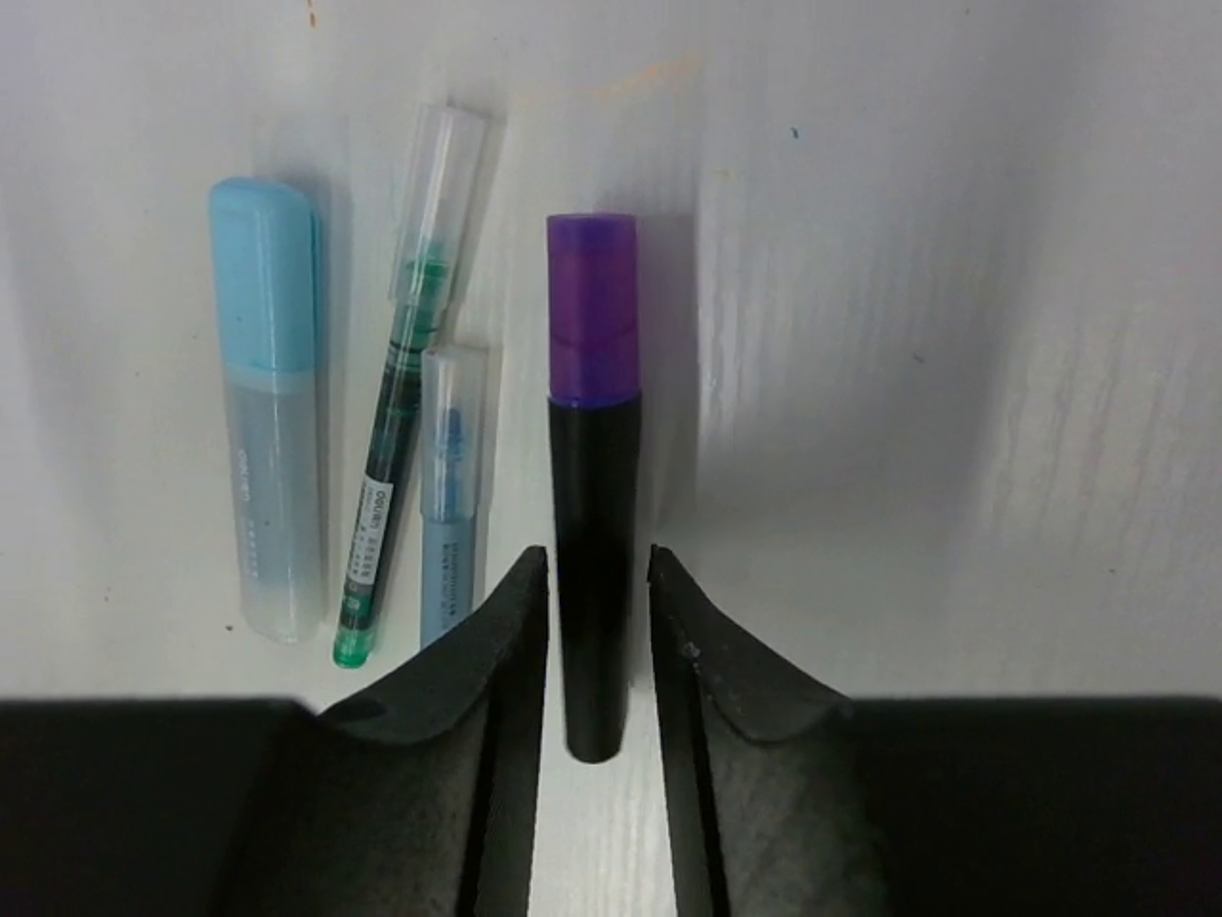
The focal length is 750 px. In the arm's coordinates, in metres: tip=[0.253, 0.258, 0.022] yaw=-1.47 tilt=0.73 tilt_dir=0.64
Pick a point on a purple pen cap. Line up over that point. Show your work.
Purple pen cap: pixel (592, 247)
Going straight down, the gripper lands at: (597, 564)
Error right in the picture ≈ 0.002 m
Error up in the picture ≈ 0.061 m
Picture right, in the arm's axes = (cos(yaw), sin(yaw)) = (cos(-1.47), sin(-1.47)) = (0.101, -0.995)
Picture up, in the arm's axes = (-sin(yaw), cos(yaw)) = (0.995, 0.101)
Move = error right * picture right + error up * picture up = 0.002 * (0.101, -0.995) + 0.061 * (0.995, 0.101) = (0.061, 0.004) m
Goal = tip + move = (0.253, 0.258) + (0.061, 0.004) = (0.314, 0.262) m
Distance to move = sqrt(0.061^2 + 0.004^2) = 0.061 m
Lined up before moving (within 0.02 m)? 0.061 >= 0.02, so no
